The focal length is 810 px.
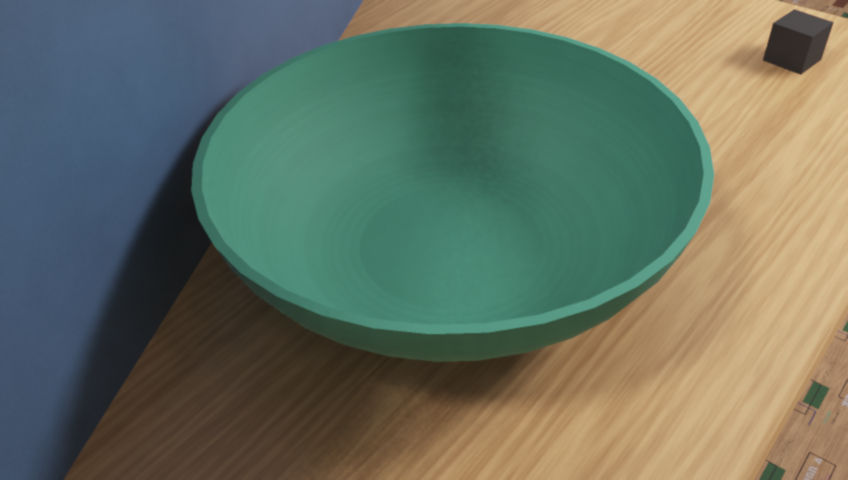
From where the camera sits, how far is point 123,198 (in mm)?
231

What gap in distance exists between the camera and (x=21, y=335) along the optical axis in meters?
0.195

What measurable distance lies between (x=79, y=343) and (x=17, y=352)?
0.081ft

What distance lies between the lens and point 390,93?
31.3 cm

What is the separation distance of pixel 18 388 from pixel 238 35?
0.148 metres

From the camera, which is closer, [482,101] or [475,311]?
[475,311]

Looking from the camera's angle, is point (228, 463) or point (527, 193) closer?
point (228, 463)

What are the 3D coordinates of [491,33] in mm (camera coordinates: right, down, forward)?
(26, -79, 306)

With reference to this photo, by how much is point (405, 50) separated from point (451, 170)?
50 mm

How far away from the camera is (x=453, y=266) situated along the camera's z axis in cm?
27.0

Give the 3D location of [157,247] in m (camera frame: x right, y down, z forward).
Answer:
(-0.084, 0.002, 0.253)

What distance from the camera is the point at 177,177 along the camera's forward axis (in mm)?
259

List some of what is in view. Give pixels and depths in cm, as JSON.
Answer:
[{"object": "bowl", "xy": [452, 188], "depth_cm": 30.1}]

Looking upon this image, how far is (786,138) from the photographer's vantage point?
0.324 metres

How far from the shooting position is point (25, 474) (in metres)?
0.203

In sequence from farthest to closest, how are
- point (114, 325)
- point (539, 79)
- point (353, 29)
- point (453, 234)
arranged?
point (353, 29) > point (539, 79) > point (453, 234) > point (114, 325)

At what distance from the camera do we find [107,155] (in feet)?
0.723

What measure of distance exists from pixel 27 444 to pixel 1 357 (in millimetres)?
27
